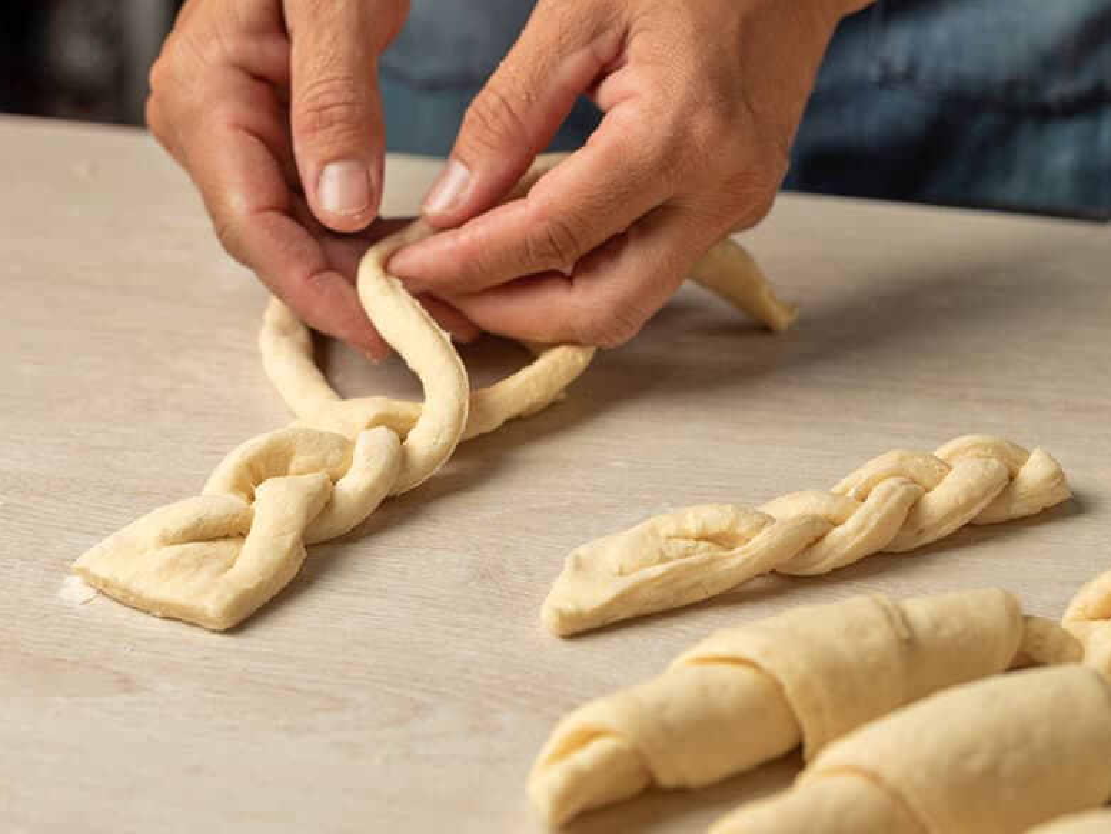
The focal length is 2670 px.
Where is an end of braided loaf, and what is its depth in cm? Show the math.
Pixel: (800, 530)
Edge pixels: (548, 595), (1057, 467)
Size in pixels = sqrt((1057 - 548)^2 + (595 - 467)^2) = 525 px
Physical size ≈ 15.0 cm
Depth = focal length * physical size / size in pixels = 2670 * 15.0 / 525 = 76.3 cm
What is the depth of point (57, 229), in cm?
98.2
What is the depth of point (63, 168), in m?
1.038
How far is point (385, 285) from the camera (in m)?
0.849
